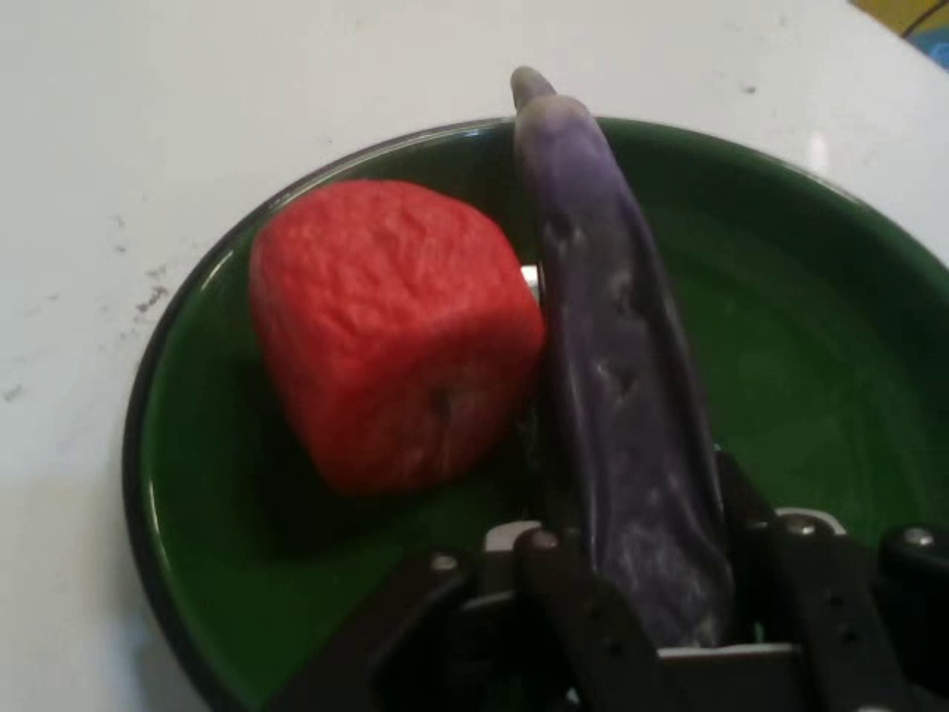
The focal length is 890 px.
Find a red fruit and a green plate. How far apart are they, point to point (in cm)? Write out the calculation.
Red fruit: at (396, 312), depth ~ 18.9 cm
Green plate: at (816, 307), depth ~ 26.3 cm
Offset in the image plane ~ 11.6 cm
Depth offset = 26.3 - 18.9 = 7.4 cm
Total distance = sqrt(offset in the image plane**2 + depth offset**2) = sqrt(11.6**2 + 7.4**2) = 13.8 cm
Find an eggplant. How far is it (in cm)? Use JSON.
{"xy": [633, 433], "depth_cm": 16.8}
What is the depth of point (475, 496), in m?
0.233
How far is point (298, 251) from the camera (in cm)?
20.2
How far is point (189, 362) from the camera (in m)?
0.233
